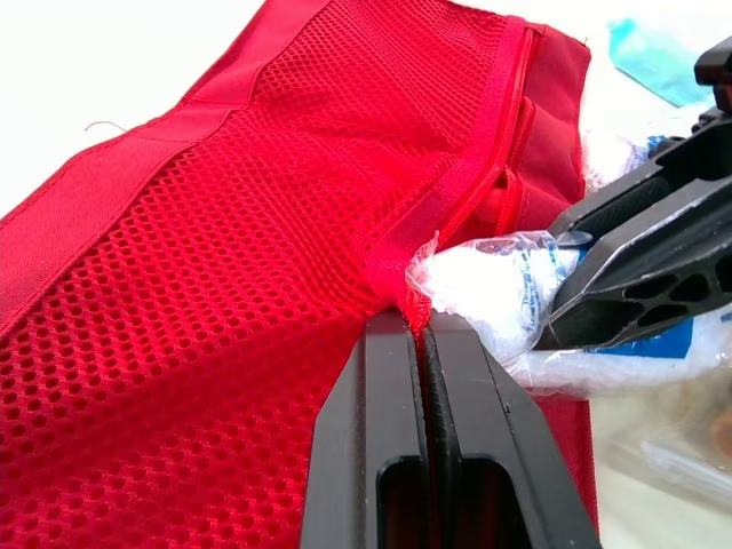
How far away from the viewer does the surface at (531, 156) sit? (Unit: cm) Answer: 16.0 cm, roughly.
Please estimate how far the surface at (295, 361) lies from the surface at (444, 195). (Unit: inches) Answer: 2.7 in
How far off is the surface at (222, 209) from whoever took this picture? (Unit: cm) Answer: 13.0 cm, roughly.
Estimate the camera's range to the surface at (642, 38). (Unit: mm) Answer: The depth is 316 mm.
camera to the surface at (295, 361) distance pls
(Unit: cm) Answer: About 10.3 cm from the camera.
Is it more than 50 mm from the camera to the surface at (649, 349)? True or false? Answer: true
